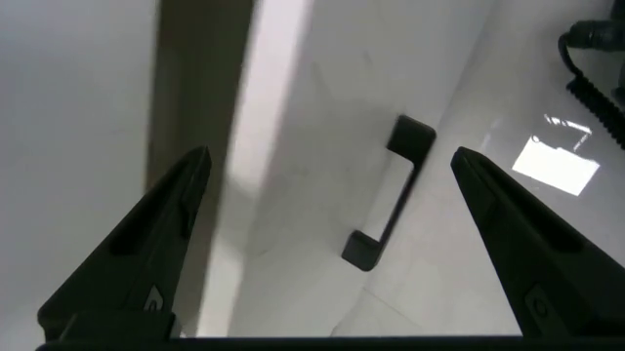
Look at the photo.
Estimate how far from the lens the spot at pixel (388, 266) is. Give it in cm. 68.1
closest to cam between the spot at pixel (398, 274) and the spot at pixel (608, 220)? spot at pixel (608, 220)
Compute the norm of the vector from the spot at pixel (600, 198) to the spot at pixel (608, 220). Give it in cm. 3.4
